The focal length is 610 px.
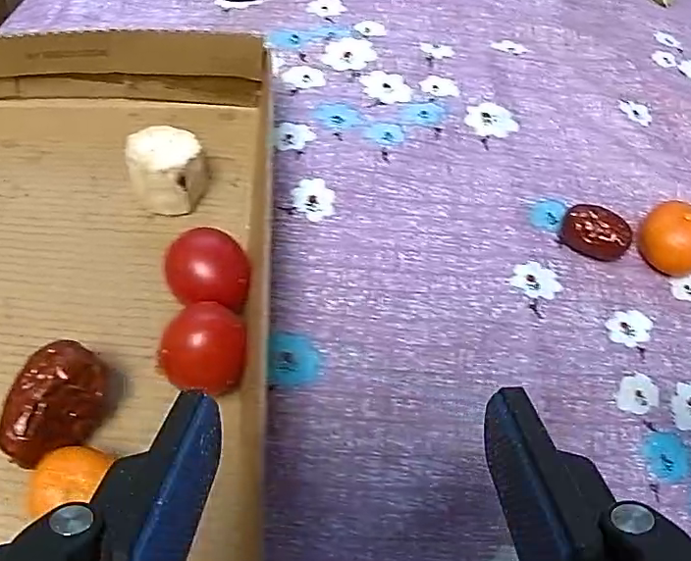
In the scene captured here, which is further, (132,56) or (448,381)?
(132,56)

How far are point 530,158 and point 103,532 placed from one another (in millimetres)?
252

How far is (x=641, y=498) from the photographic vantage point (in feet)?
0.611

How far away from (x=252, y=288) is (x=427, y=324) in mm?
67

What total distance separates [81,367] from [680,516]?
0.210 meters

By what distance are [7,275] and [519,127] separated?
0.244 metres

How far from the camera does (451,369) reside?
0.697ft

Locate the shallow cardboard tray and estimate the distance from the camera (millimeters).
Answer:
[263, 211], 209 millimeters

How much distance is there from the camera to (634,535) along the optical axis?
0.073m

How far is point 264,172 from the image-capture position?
0.708ft

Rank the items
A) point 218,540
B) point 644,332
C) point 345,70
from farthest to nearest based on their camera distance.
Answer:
point 345,70
point 644,332
point 218,540

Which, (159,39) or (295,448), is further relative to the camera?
(159,39)

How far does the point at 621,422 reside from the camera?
0.203m

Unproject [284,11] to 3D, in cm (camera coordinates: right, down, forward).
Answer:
(-3.7, -15.9, 33.3)

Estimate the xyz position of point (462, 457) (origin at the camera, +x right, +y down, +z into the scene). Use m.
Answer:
(0.039, 0.060, 0.194)

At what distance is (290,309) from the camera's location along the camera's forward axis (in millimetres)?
223

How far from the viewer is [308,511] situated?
0.183 meters

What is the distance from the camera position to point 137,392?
19.6 centimetres
